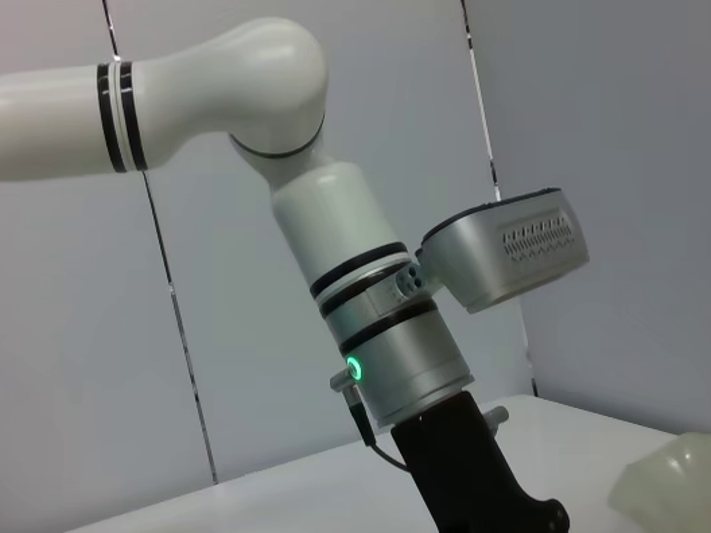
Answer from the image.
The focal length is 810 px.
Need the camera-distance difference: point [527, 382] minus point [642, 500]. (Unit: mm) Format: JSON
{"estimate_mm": 501}
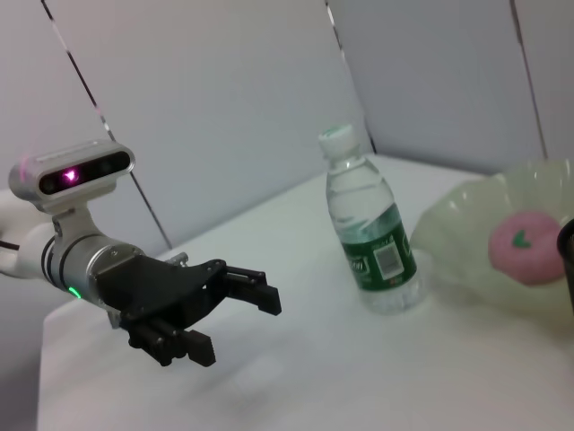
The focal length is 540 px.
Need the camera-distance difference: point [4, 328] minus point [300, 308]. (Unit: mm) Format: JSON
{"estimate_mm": 264}
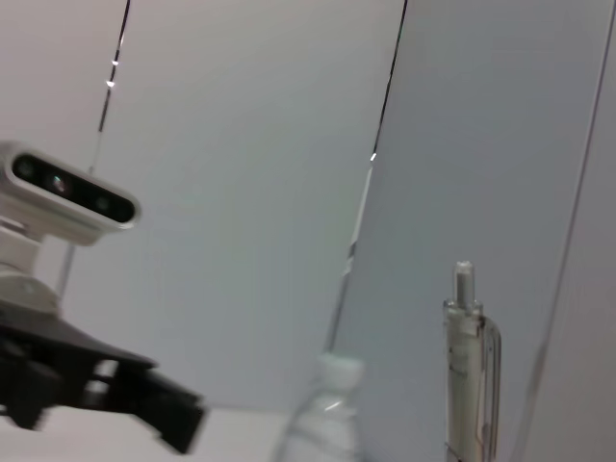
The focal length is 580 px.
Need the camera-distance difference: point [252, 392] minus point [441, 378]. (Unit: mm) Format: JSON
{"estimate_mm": 189}
